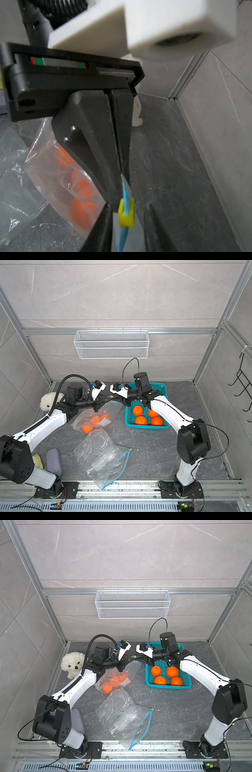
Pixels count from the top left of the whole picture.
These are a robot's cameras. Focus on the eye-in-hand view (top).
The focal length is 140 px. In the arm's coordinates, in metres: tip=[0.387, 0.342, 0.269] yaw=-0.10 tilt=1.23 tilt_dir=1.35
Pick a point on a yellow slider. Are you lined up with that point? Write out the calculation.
Yellow slider: pixel (127, 213)
Spot straight below the gripper: (131, 208)
Gap right in the image ~ -0.006 m
Gap up in the image ~ -0.005 m
Image right, in the arm's axes = (cos(yaw), sin(yaw)) = (cos(-0.10), sin(-0.10)) = (0.995, -0.100)
Image up, in the arm's axes = (-sin(yaw), cos(yaw)) = (0.100, 0.995)
Move = gap right * image right + gap up * image up = -0.006 * (0.995, -0.100) + (-0.005) * (0.100, 0.995) = (-0.006, -0.004) m
Target = tip + move = (0.387, 0.342) + (-0.006, -0.004) = (0.381, 0.338) m
Length of the move = sqrt((-0.006)**2 + (-0.004)**2) = 0.007 m
Lined up (within 0.02 m)? 0.007 < 0.02, so yes
